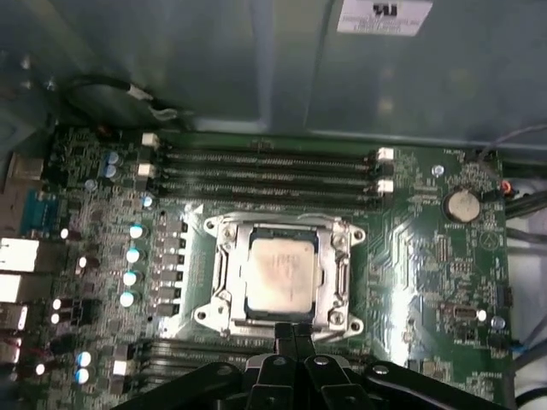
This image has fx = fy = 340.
- point [132, 155] distance from viewpoint: 22.6 cm
- the coin battery at [461, 206] distance from viewpoint: 21.3 cm
- the grey metal cpu cover at [228, 265] distance from viewpoint: 20.8 cm
- point [150, 106] distance from viewpoint: 20.3 cm
- point [161, 241] distance from viewpoint: 21.5 cm
- point [343, 83] distance from viewpoint: 16.4 cm
